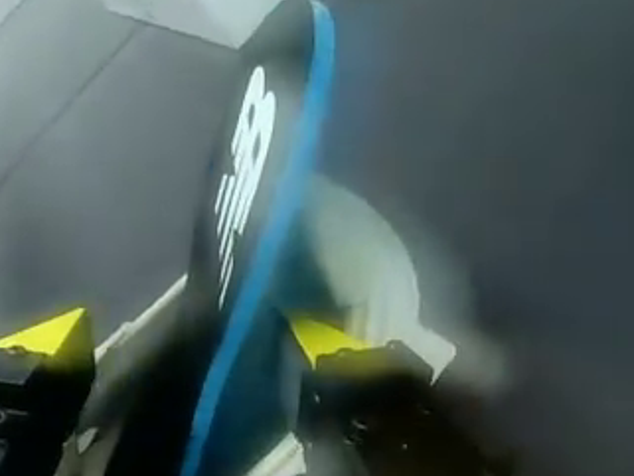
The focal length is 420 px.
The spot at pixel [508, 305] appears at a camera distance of 7.2 in.
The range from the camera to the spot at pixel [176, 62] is 14.6 in.
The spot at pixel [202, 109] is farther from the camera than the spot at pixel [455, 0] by 2.4 in.
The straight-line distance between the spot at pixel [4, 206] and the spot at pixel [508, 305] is 20.6 in.
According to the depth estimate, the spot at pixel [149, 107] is 14.1 in from the camera.
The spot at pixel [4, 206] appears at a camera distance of 16.0 in.
